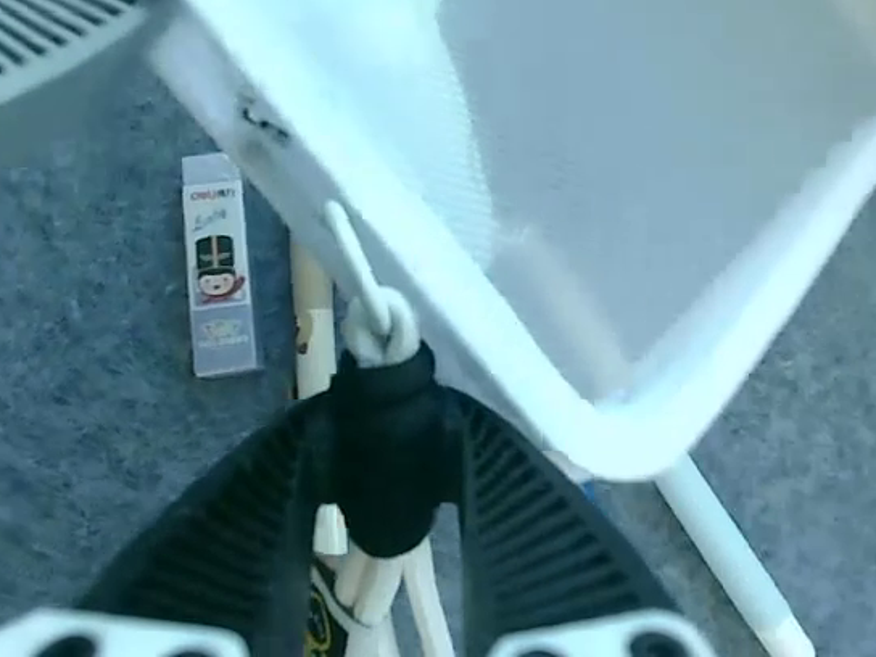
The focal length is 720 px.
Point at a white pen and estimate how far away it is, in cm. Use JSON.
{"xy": [722, 548], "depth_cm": 19.4}
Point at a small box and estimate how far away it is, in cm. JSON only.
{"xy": [219, 287], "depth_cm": 19.7}
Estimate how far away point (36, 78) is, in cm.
10.4
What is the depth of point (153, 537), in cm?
8.8
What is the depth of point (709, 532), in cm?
19.5
